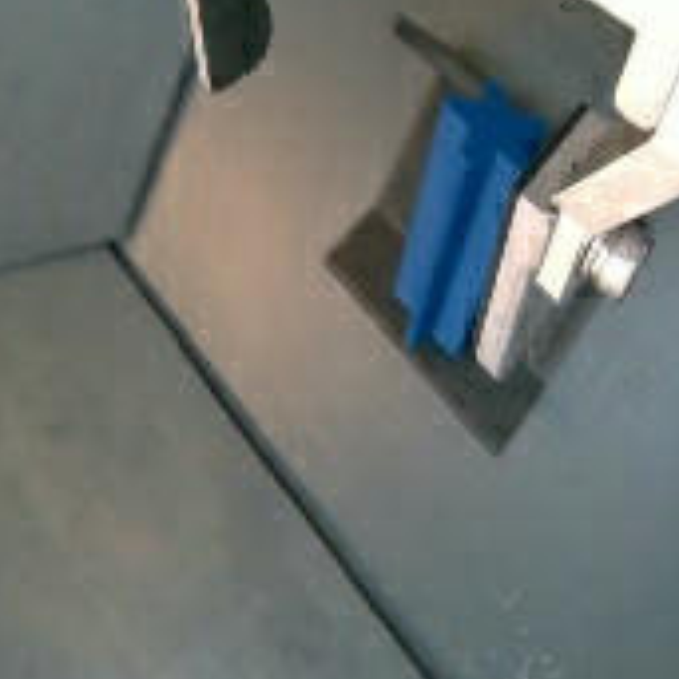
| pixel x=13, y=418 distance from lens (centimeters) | 41 |
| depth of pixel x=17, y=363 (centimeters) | 43 |
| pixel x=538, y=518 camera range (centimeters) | 34 |
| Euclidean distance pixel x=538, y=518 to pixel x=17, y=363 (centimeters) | 35 |
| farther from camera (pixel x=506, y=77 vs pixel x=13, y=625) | pixel x=13, y=625 |
